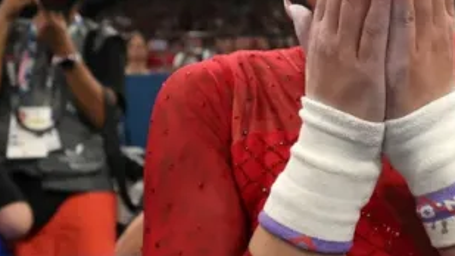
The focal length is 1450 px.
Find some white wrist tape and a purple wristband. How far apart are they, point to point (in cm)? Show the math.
White wrist tape: pixel (324, 180), depth ≈ 100.4 cm
Purple wristband: pixel (302, 239), depth ≈ 100.1 cm
Offset in the image plane ≈ 4.3 cm
Depth offset = 100.4 − 100.1 = 0.3 cm
Total distance = √(offset in the image plane² + depth offset²) = √(4.3² + 0.3²) = 4.3 cm
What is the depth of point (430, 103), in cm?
101.2
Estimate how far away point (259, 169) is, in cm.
109.7
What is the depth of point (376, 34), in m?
1.007
